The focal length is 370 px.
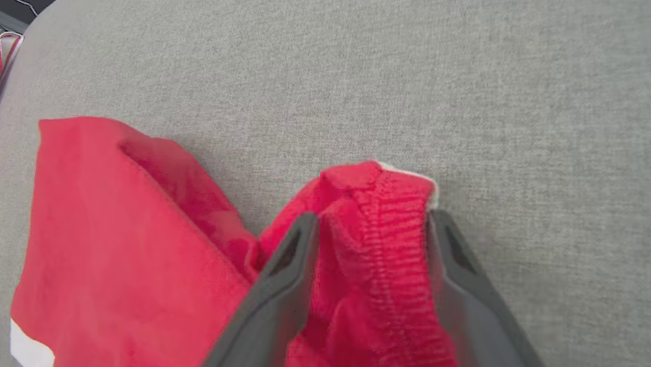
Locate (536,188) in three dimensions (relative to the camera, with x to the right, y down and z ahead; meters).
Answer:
(0.065, 0.002, 0.109)

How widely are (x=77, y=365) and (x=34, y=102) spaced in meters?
0.293

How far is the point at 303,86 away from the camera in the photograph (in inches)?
6.80

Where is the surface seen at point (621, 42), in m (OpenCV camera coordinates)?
(0.095, -0.045, 0.106)

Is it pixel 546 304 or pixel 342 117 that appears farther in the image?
pixel 342 117

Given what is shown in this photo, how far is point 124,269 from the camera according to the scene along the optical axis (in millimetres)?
162

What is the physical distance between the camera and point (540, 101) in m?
0.115

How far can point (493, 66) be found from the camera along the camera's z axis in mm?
126

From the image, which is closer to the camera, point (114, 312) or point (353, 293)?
point (353, 293)

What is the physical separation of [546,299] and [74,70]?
15.20 inches

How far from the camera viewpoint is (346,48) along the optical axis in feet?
0.544

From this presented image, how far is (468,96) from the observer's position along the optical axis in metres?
0.128

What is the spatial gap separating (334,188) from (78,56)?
0.332 metres

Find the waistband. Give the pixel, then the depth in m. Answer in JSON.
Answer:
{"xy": [387, 265], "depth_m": 0.108}

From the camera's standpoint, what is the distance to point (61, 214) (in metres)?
0.200

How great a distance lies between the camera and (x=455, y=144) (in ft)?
0.415

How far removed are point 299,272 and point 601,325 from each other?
0.081 meters

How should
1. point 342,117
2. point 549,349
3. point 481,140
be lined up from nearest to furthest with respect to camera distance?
point 549,349
point 481,140
point 342,117
